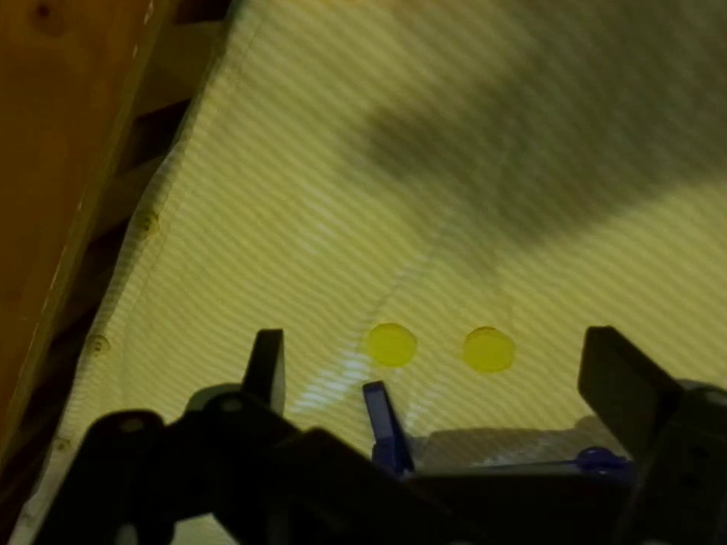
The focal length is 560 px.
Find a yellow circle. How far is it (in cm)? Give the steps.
Position in the image: (391, 345)
Edge pixels: (363, 342), (417, 347)
Size in pixels = sqrt((417 - 363)^2 + (347 - 342)^2) = 54 px
Real size: about 3.5 cm
Depth = focal length * real size / size in pixels = 560 * 3.5 / 54 = 36.3 cm
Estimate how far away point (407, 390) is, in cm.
38.1
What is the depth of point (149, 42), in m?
0.213
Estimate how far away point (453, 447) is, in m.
0.393
